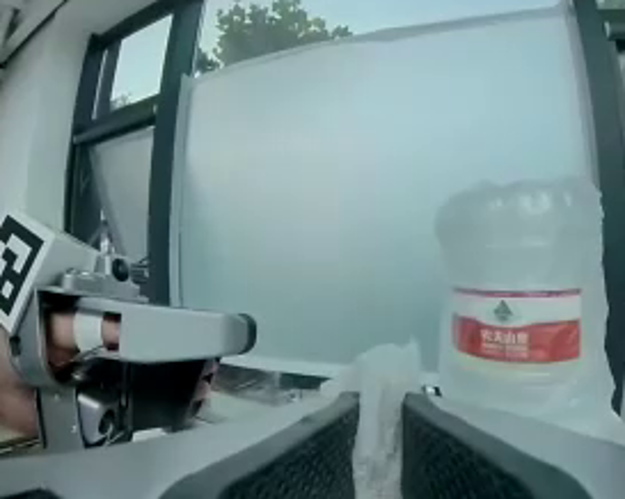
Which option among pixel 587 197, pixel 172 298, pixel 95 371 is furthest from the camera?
pixel 172 298

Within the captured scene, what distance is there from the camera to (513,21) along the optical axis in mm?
866

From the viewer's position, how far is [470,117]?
94.8 centimetres

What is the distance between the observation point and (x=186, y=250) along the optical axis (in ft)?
5.054

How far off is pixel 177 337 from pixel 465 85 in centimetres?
109.5

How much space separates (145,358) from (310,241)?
3.425ft

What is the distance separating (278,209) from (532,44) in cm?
105.5

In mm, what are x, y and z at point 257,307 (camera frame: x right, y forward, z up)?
(-216, 1359, -227)

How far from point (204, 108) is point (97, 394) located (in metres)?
1.512

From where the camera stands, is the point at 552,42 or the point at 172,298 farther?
the point at 172,298

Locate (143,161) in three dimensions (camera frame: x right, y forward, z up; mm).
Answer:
(-875, 1701, 435)

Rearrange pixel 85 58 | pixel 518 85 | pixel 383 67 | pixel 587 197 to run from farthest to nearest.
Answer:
pixel 85 58
pixel 383 67
pixel 518 85
pixel 587 197

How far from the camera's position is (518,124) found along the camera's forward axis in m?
0.880

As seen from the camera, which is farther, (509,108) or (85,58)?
(85,58)

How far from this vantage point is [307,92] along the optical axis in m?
1.228

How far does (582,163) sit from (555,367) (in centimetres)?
74.9

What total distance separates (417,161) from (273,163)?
553 millimetres

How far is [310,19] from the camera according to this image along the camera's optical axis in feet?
4.094

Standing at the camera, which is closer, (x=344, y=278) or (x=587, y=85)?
(x=587, y=85)

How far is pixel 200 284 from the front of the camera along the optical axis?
1506 mm

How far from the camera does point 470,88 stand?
94.3 cm

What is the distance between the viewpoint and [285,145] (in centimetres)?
127.5

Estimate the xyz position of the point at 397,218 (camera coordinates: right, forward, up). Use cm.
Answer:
(26.8, 107.3, 9.8)
